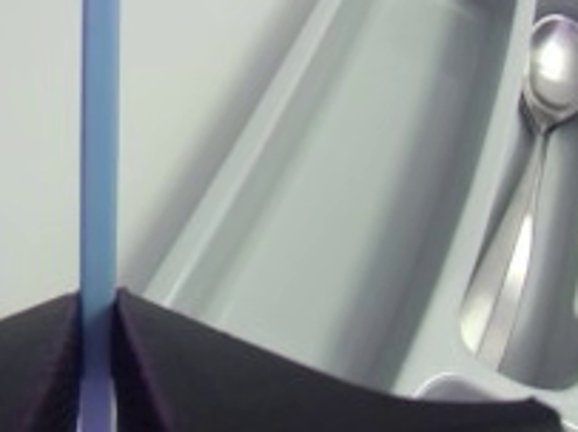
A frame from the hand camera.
[INFO] camera-to-surface at (320,319) distance: 24.8 cm
[INFO] the surface at (451,129) camera depth: 30.3 cm
[INFO] 3D distance between the surface at (300,351) and the surface at (52,61): 18.4 cm
[INFO] the surface at (9,288) distance from viewpoint: 23.5 cm
[INFO] spatial distance the surface at (155,117) to the surface at (9,288): 10.2 cm
[INFO] more distant of the surface at (52,61) / the surface at (300,351): the surface at (52,61)
